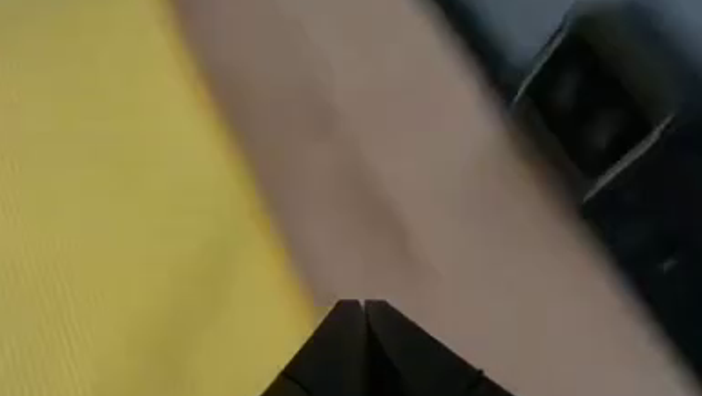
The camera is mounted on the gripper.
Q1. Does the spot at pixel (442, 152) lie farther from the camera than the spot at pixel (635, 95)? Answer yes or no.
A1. yes

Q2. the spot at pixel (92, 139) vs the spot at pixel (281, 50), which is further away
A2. spot at pixel (281, 50)

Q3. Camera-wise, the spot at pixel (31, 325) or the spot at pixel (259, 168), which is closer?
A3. spot at pixel (31, 325)

